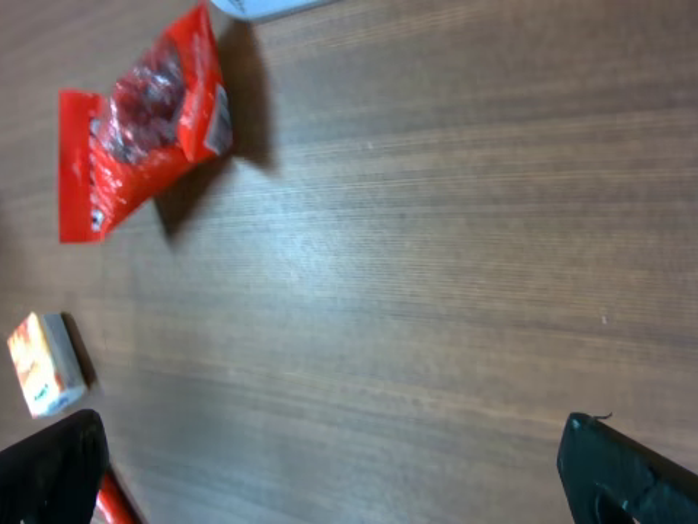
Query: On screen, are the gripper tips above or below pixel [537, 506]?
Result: Above.
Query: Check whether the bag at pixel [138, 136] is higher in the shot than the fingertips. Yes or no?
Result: Yes.
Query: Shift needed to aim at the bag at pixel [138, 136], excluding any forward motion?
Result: Left: 12.2 cm, up: 2.1 cm.
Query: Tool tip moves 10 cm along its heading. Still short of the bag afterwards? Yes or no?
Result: Yes.
